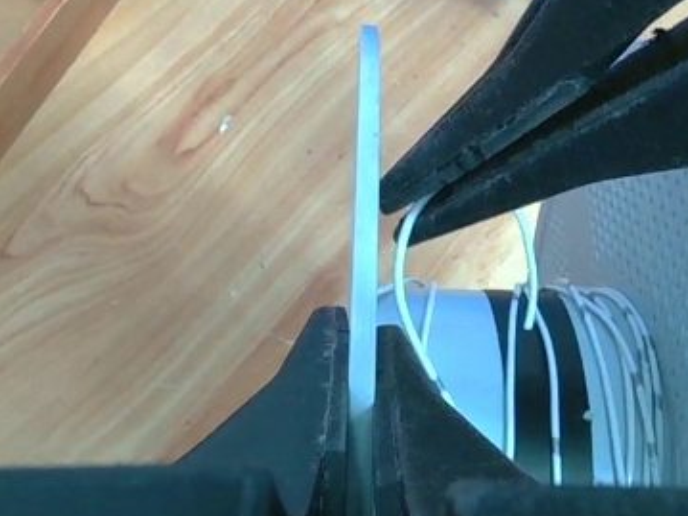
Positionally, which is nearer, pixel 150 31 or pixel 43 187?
pixel 43 187

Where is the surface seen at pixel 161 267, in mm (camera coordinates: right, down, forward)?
(-78, 4, 359)

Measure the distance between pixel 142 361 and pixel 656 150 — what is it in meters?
0.284

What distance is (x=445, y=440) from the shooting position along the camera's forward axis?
0.089 m

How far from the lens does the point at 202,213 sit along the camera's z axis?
37.0cm

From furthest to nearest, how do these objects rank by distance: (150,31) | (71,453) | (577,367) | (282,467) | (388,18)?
(388,18) → (150,31) → (71,453) → (577,367) → (282,467)

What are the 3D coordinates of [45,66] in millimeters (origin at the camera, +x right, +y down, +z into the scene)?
(-126, -81, 349)

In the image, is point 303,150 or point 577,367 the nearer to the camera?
point 577,367

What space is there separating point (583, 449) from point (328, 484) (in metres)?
0.095

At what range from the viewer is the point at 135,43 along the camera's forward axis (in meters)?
0.386

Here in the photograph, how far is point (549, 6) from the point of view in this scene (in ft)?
0.307

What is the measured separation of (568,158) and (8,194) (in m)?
0.304

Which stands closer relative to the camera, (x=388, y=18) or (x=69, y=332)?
(x=69, y=332)

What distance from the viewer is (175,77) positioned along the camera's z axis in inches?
15.20

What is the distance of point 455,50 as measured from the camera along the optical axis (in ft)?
1.393

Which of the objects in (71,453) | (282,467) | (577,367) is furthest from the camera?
(71,453)

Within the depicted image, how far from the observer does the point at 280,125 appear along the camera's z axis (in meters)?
0.391

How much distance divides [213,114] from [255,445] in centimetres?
31.4

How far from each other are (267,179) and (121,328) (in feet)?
0.306

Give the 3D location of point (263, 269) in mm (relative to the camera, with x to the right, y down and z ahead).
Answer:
(-35, 5, 369)

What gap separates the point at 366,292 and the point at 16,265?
270mm

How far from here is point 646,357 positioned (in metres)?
0.166

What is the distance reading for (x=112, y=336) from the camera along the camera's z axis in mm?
346
